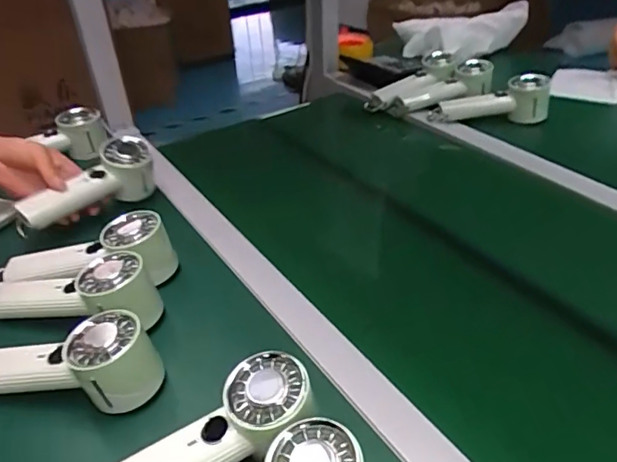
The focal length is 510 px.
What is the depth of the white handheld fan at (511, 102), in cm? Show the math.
Edges: (429, 112), (548, 114)
Real size ≈ 20.0 cm
Size in pixels = √((548 − 429)² + (114 − 112)²) = 119 px
Distance from the camera = focal length × real size ÷ size in pixels = 510 × 20.0 ÷ 119 = 85.7 cm
